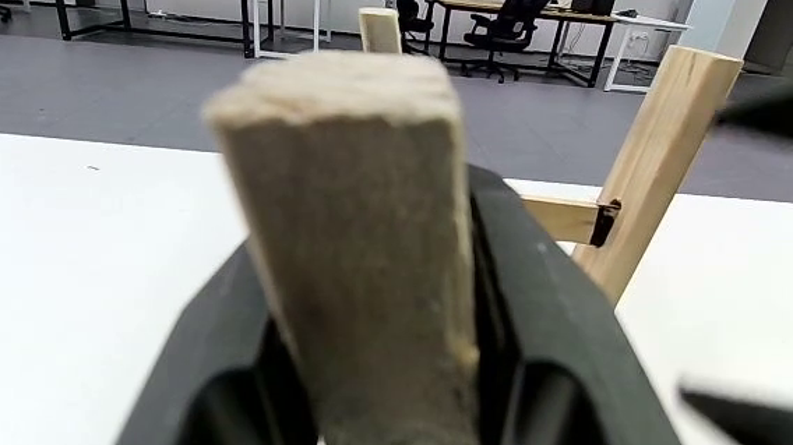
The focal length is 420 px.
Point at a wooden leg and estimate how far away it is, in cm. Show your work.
Pixel: (695, 80)
Edge pixels: (621, 154), (681, 184)
Apparent size = √((681 - 621)² + (184 - 154)²) = 67 px
Actual size ≈ 3.8 cm
Distance from the camera = focal length · actual size / apparent size = 420 · 3.8 / 67 = 23.8 cm
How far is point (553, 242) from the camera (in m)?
0.066
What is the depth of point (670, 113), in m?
0.233
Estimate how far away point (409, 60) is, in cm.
6.7
